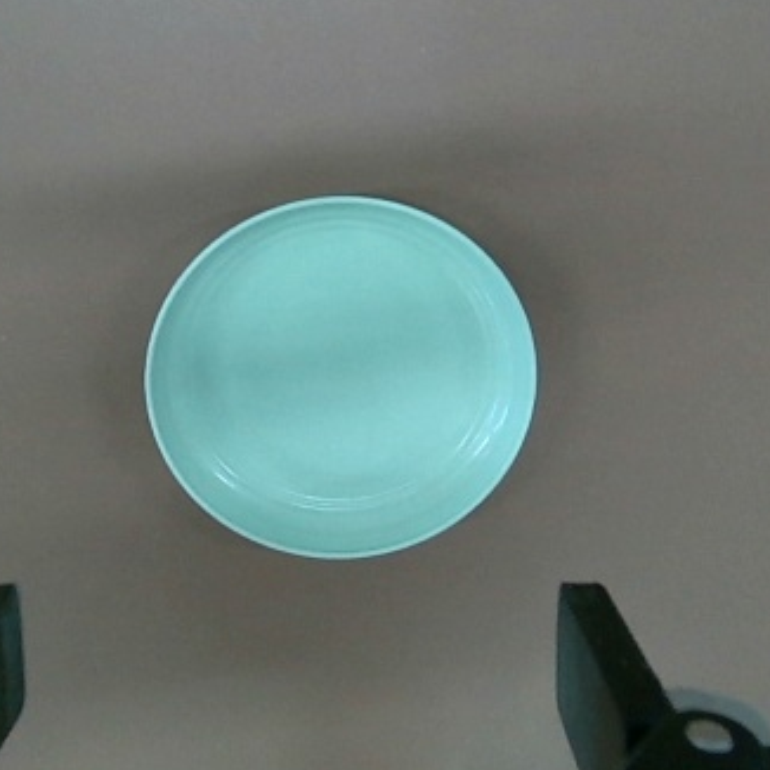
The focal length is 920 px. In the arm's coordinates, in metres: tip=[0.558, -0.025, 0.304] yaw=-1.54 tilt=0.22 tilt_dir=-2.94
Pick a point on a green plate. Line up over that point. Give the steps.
Green plate: at (338, 379)
Spot straight below the gripper: (304, 209)
Gap right in the image ≈ 0.014 m
Gap up in the image ≈ -0.095 m
Image right, in the arm's axes = (cos(yaw), sin(yaw)) = (cos(-1.54), sin(-1.54)) = (0.031, -1.000)
Image up, in the arm's axes = (-sin(yaw), cos(yaw)) = (1.000, 0.031)
Move = gap right · image right + gap up · image up = 0.014 · (0.031, -1.000) + (-0.095) · (1.000, 0.031) = (-0.095, -0.017) m
Goal = tip + move = (0.558, -0.025) + (-0.095, -0.017) = (0.463, -0.042) m
Length of the move = √((-0.095)² + (-0.017)²) = 0.097 m
Lined up to begin with (within 0.02 m)? 0.097 ≥ 0.02, so no
